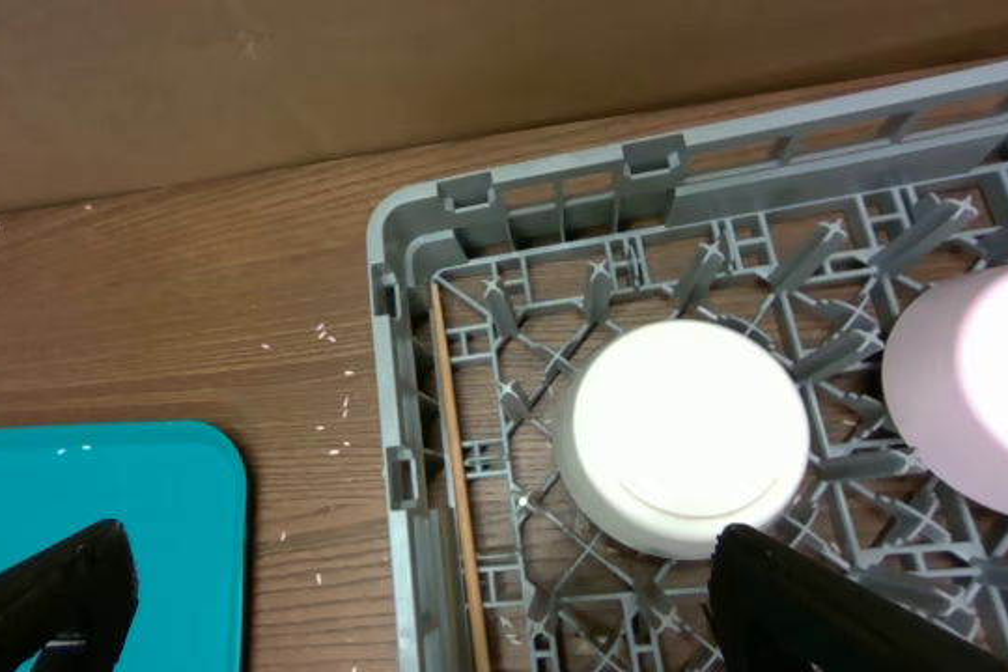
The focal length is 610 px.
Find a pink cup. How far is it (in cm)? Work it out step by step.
Pixel: (954, 346)
Edge pixels: (952, 280), (952, 486)
Span in pixels = 486 − 280 = 206 px
True span ≈ 9.3 cm
Distance from the camera = focal length × true span ÷ span in pixels = 610 × 9.3 ÷ 206 = 27.5 cm
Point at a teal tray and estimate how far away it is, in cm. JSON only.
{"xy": [0, 488], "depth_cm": 45.5}
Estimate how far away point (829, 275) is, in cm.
34.2
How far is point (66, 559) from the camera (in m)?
0.078
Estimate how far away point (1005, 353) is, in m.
0.243
